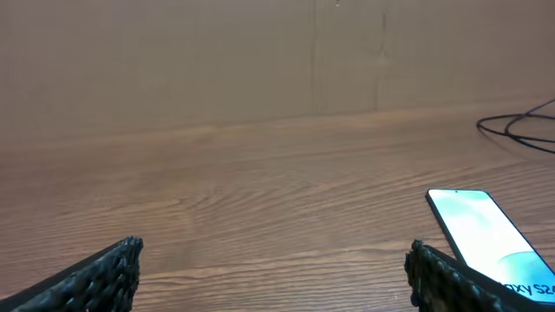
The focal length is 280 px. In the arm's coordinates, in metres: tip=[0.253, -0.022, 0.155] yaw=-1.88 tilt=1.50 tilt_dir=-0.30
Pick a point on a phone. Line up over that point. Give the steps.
Phone: pixel (492, 248)
Where the gripper would land: below the image
Offset right in the image ≈ 0.215 m
Offset up in the image ≈ 0.138 m
Image right, in the arm's axes = (cos(yaw), sin(yaw)) = (cos(-1.88), sin(-1.88)) = (-0.304, -0.953)
Image up, in the arm's axes = (-sin(yaw), cos(yaw)) = (0.953, -0.304)
Move = offset right * image right + offset up * image up = 0.215 * (-0.304, -0.953) + 0.138 * (0.953, -0.304) = (0.066, -0.247) m
Goal = tip + move = (0.253, -0.022) + (0.066, -0.247) = (0.319, -0.269) m
Length of the move = sqrt(0.066^2 + (-0.247)^2) = 0.256 m
Already lined up (within 0.02 m)? 0.256 >= 0.02, so no
